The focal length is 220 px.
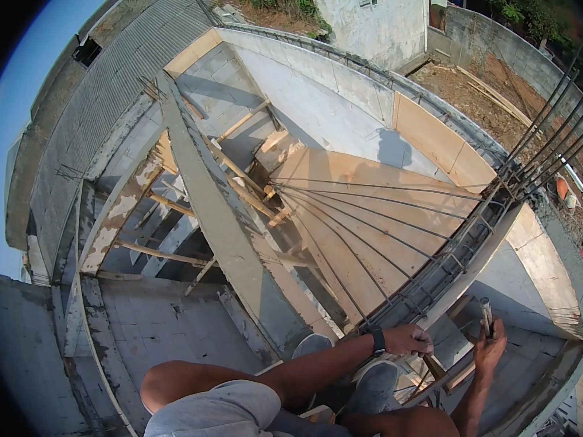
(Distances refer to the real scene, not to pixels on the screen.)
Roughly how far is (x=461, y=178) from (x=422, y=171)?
0.961 ft

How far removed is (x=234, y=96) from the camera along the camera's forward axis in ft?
8.981

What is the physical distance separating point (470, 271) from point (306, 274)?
5.470 feet

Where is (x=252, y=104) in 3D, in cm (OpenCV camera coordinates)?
(-60.0, -165.9, 294.5)

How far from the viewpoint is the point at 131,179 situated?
49.44 inches

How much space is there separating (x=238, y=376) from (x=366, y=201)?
105.4 cm

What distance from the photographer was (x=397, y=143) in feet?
3.305

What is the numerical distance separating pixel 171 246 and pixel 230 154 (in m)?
1.769

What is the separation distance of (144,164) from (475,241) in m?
1.827

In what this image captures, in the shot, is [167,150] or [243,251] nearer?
[243,251]

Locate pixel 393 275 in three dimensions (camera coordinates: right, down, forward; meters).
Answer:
(0.369, 0.208, 0.739)

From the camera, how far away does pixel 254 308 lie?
0.662m

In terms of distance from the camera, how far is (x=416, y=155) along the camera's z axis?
3.004 ft

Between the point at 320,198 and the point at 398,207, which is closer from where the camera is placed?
the point at 398,207

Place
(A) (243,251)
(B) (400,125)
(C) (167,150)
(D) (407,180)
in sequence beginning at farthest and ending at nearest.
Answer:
(C) (167,150), (D) (407,180), (B) (400,125), (A) (243,251)

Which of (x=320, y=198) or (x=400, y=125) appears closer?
(x=400, y=125)

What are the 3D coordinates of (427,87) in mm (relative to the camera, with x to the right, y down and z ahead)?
(3253, -3322, 4079)

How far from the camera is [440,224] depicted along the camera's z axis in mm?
722

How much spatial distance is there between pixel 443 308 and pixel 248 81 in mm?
3173

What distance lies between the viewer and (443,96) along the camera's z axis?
12.435 feet

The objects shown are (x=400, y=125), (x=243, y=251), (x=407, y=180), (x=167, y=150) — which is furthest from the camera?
(x=167, y=150)

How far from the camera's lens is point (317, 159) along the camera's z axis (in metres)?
2.318

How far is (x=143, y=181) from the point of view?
1322mm
